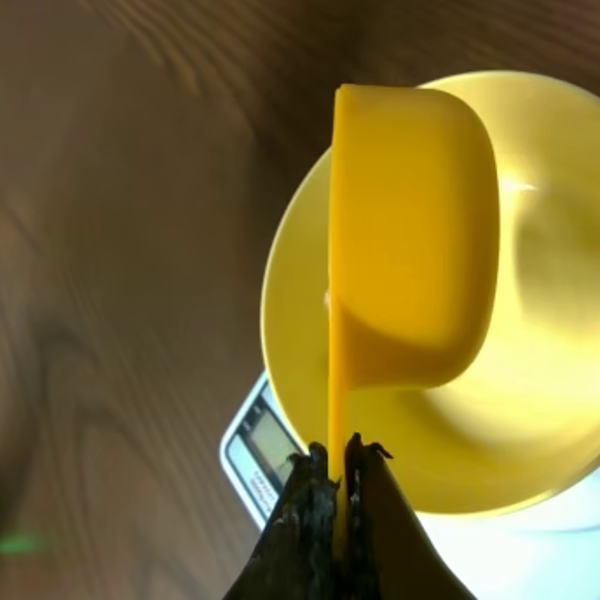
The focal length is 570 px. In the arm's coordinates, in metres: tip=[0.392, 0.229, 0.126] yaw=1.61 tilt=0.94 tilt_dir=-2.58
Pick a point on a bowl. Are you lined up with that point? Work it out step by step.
Bowl: at (496, 438)
Spot straight below the gripper: (449, 506)
Gap right in the image ≈ 0.003 m
Gap up in the image ≈ 0.019 m
Image right, in the arm's axes = (cos(yaw), sin(yaw)) = (cos(1.61), sin(1.61)) = (-0.039, 0.999)
Image up, in the arm's axes = (-sin(yaw), cos(yaw)) = (-0.999, -0.039)
Move = gap right * image right + gap up * image up = 0.003 * (-0.039, 0.999) + 0.019 * (-0.999, -0.039) = (-0.019, 0.002) m
New position = tip + move = (0.392, 0.229) + (-0.019, 0.002) = (0.373, 0.231) m
Length of the move = sqrt((-0.019)^2 + 0.002^2) = 0.019 m
Lined up (within 0.02 m)? 0.019 < 0.02, so yes
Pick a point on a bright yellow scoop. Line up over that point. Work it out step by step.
Bright yellow scoop: at (415, 177)
Spot straight below the gripper: (449, 506)
Gap right in the image ≈ 0.023 m (measured parallel to the ground, though from here the point appears left of the landing spot)
Gap up in the image ≈ 0.053 m
Image right, in the arm's axes = (cos(yaw), sin(yaw)) = (cos(1.61), sin(1.61)) = (-0.039, 0.999)
Image up, in the arm's axes = (-sin(yaw), cos(yaw)) = (-0.999, -0.039)
Move = gap right * image right + gap up * image up = 0.023 * (-0.039, 0.999) + 0.053 * (-0.999, -0.039) = (-0.054, 0.021) m
New position = tip + move = (0.392, 0.229) + (-0.054, 0.021) = (0.338, 0.250) m
Length of the move = sqrt((-0.054)^2 + 0.021^2) = 0.058 m
Already lined up (within 0.02 m)? 0.058 >= 0.02, so no
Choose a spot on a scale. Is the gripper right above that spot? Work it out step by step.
Scale: at (550, 559)
Spot straight below the gripper: (449, 506)
Gap right in the image ≈ 0.007 m
Gap up in the image ≈ -0.015 m
Image right, in the arm's axes = (cos(yaw), sin(yaw)) = (cos(1.61), sin(1.61)) = (-0.039, 0.999)
Image up, in the arm's axes = (-sin(yaw), cos(yaw)) = (-0.999, -0.039)
Move = gap right * image right + gap up * image up = 0.007 * (-0.039, 0.999) + (-0.015) * (-0.999, -0.039) = (0.015, 0.008) m
New position = tip + move = (0.392, 0.229) + (0.015, 0.008) = (0.407, 0.237) m
Length of the move = sqrt(0.015^2 + 0.008^2) = 0.017 m
Lined up (within 0.02 m)? 0.017 < 0.02, so yes
